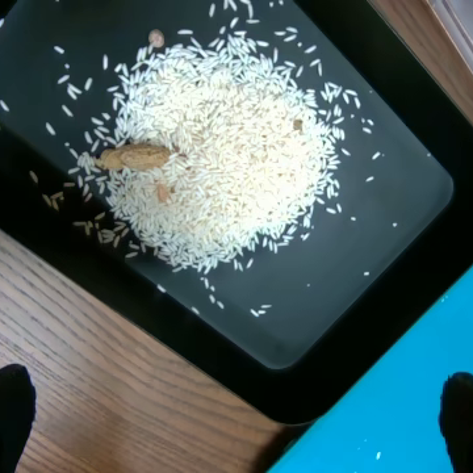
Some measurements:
(1) Could you tell me how far to the left or right the black tray at x=292, y=373 is from the fingers?
A. 3 cm to the right
B. 3 cm to the left
Solution: A.
(2) Approach-axis distance from fingertips to the black tray at x=292, y=373, please.
A. 28 cm
B. 14 cm
Solution: B.
